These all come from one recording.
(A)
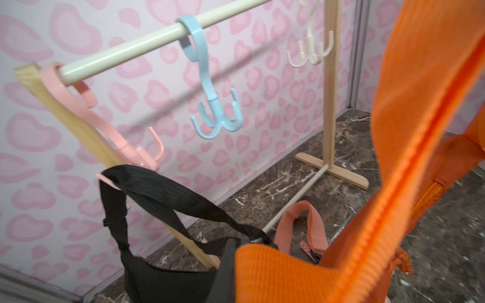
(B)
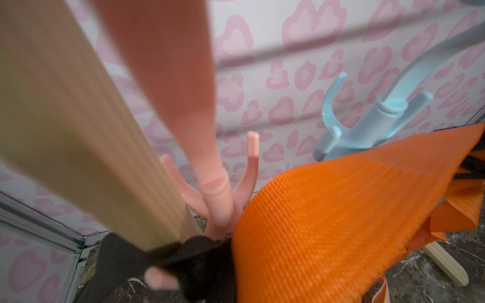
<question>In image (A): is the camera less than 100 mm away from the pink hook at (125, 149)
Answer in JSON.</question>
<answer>{"result": false}</answer>
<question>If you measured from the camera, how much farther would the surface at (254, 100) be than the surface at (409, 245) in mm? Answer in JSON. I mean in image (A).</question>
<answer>{"result_mm": 182}</answer>
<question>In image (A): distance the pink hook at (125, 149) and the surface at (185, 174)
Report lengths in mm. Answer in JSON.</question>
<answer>{"result_mm": 357}</answer>
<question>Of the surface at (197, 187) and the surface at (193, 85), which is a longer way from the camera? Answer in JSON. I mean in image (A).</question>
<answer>{"result": "surface at (197, 187)"}</answer>
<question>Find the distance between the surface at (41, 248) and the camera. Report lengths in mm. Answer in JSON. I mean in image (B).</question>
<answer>{"result_mm": 386}</answer>
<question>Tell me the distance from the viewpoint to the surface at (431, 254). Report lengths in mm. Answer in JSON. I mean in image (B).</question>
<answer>{"result_mm": 357}</answer>
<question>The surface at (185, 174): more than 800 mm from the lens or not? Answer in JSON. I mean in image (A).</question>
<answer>{"result": false}</answer>
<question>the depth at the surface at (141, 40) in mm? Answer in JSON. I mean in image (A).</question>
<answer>{"result_mm": 154}</answer>
